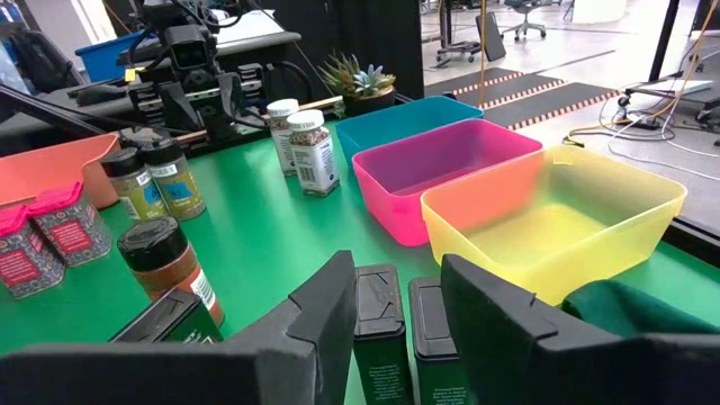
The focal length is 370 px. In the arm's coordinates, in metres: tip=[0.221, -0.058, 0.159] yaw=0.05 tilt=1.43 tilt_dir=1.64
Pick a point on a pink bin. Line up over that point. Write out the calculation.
Pink bin: pixel (406, 167)
Where the gripper would land: below the picture
Error right in the picture ≈ 0.027 m
Error up in the picture ≈ 0.349 m
Picture right, in the arm's axes = (cos(yaw), sin(yaw)) = (cos(0.05), sin(0.05)) = (0.999, 0.050)
Picture up, in the arm's axes = (-sin(yaw), cos(yaw)) = (-0.050, 0.999)
Move = error right × picture right + error up × picture up = 0.027 × (0.999, 0.050) + 0.349 × (-0.050, 0.999) = (0.010, 0.350) m
Goal = tip + move = (0.221, -0.058) + (0.010, 0.350) = (0.231, 0.292) m
Distance to move = √(0.010² + 0.350²) = 0.350 m
Lined up before moving (within 0.02 m)? 0.350 ≥ 0.02, so no
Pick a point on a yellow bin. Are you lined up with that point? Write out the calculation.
Yellow bin: pixel (556, 218)
Where the gripper would land: below the picture
Error right in the picture ≈ 0.172 m
Error up in the picture ≈ 0.241 m
Picture right, in the arm's axes = (cos(yaw), sin(yaw)) = (cos(0.05), sin(0.05)) = (0.999, 0.050)
Picture up, in the arm's axes = (-sin(yaw), cos(yaw)) = (-0.050, 0.999)
Move = error right × picture right + error up × picture up = 0.172 × (0.999, 0.050) + 0.241 × (-0.050, 0.999) = (0.160, 0.249) m
Goal = tip + move = (0.221, -0.058) + (0.160, 0.249) = (0.381, 0.191) m
Distance to move = √(0.160² + 0.249²) = 0.296 m
Lined up (within 0.02 m)? 0.296 ≥ 0.02, so no
